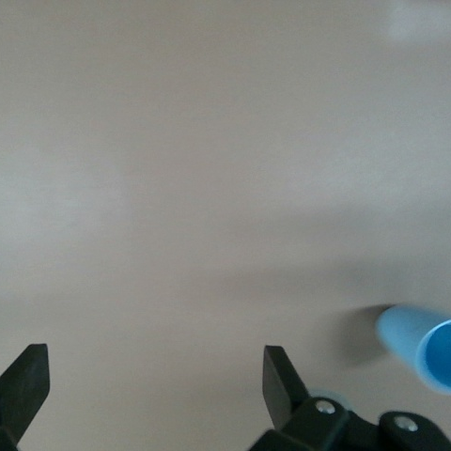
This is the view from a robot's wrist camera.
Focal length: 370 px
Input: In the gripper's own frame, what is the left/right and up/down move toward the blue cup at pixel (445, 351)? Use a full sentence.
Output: The alignment correction needed for the blue cup at pixel (445, 351) in the gripper frame is 33.0 centimetres to the right and 10.7 centimetres down.
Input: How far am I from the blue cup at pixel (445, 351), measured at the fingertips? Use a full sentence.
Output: The blue cup at pixel (445, 351) lies roughly 43.4 centimetres from the fingertips.
